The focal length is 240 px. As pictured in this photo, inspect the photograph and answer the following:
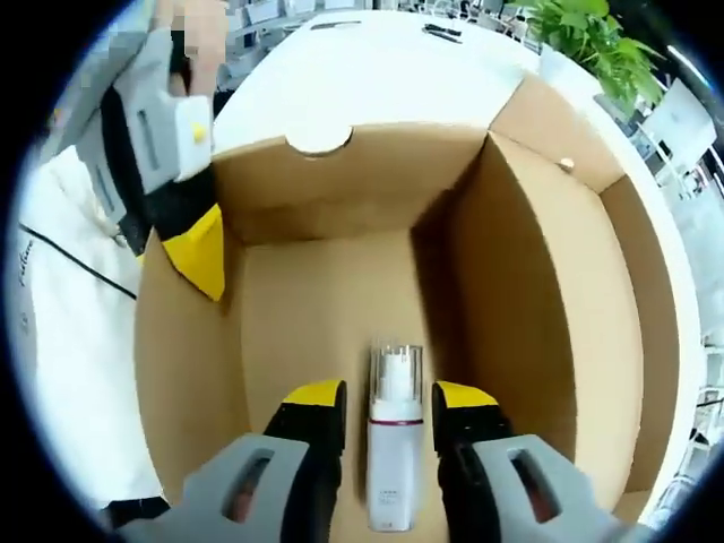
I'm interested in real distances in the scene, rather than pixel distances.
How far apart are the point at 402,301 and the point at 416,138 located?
100mm

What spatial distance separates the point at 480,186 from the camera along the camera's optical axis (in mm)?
108

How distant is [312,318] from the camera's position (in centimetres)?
14.8

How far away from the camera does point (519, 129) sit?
9.2 centimetres

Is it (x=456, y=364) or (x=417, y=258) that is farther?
(x=417, y=258)

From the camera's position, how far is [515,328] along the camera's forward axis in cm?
9.0

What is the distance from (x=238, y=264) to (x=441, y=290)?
145 millimetres

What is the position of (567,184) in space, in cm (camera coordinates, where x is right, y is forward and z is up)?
(11.4, 10.6, 5.6)

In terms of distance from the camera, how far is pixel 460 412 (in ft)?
0.245

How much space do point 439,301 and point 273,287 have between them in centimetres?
11.4

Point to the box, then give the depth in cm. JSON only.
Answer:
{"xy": [339, 181], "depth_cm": 11.3}

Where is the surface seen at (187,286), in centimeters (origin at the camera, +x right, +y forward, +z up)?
(-9.8, 9.1, -0.5)

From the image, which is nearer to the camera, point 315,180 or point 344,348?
point 315,180

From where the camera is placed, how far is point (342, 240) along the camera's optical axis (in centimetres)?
16.7

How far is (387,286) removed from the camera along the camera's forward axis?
15.9 centimetres

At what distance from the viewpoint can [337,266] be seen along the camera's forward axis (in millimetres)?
161

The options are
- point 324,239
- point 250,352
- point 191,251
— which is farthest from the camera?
point 324,239

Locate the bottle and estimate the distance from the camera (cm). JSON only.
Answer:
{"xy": [395, 453], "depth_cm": 9.2}

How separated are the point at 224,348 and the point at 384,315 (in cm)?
10.6
